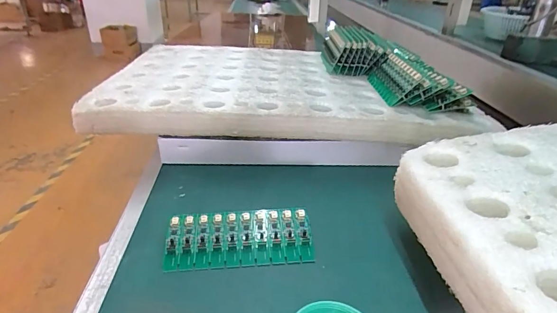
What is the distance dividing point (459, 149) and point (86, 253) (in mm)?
1556

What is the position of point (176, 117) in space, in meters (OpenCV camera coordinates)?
(-0.124, -0.047, 0.445)

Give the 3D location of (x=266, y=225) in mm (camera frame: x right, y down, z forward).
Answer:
(-12, 68, 365)

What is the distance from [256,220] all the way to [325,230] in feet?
0.245

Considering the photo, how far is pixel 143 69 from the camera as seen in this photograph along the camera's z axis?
0.606 meters

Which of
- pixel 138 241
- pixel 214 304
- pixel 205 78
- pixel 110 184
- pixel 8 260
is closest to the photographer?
pixel 214 304

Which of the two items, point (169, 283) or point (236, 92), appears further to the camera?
point (236, 92)

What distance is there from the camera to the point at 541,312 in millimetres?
175

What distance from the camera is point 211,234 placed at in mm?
355

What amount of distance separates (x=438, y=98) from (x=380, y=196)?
0.159 metres

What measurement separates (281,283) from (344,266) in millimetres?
61

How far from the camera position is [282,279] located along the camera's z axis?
12.80 inches

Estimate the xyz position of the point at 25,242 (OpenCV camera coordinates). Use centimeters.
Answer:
(-102.8, 35.0, 148.8)

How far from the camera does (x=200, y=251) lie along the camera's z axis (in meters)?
0.342

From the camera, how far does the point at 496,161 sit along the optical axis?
0.291 metres

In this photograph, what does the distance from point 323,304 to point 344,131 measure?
0.229m

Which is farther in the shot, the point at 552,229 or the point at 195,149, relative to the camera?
the point at 195,149

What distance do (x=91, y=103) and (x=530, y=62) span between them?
1062 millimetres

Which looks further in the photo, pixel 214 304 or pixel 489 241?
pixel 214 304

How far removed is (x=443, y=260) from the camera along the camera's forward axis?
0.892 feet

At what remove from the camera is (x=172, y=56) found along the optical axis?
2.273ft

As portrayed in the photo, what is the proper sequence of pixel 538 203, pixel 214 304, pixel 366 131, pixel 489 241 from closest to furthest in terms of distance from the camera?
pixel 489 241 → pixel 538 203 → pixel 214 304 → pixel 366 131

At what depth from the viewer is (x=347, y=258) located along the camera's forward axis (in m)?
0.345
